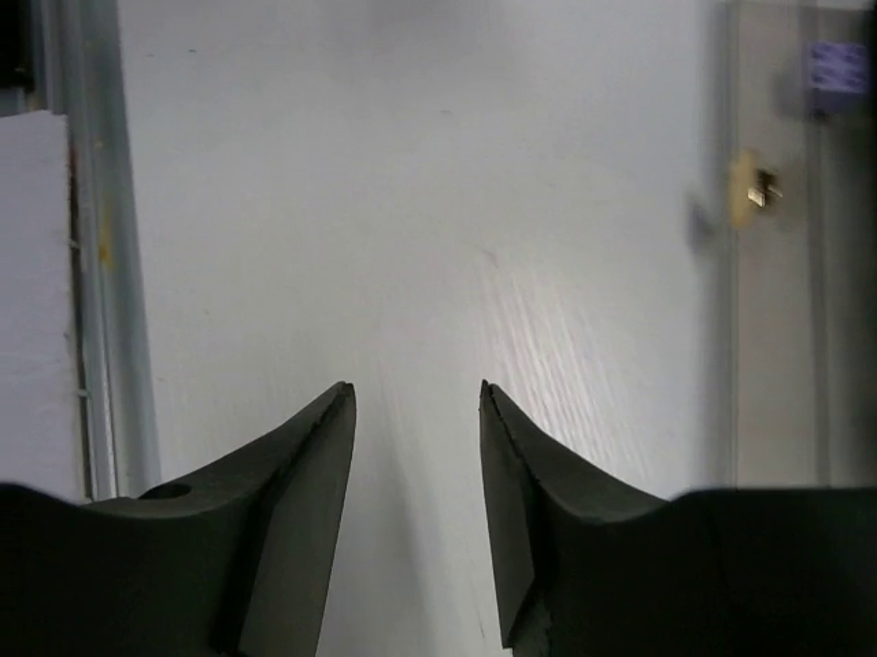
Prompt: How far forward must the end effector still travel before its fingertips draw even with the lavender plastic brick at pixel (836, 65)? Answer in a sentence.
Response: The forward offset of the lavender plastic brick at pixel (836, 65) from the gripper's fingertips along the tool axis is 9.4 in.

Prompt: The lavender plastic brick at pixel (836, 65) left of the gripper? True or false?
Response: false

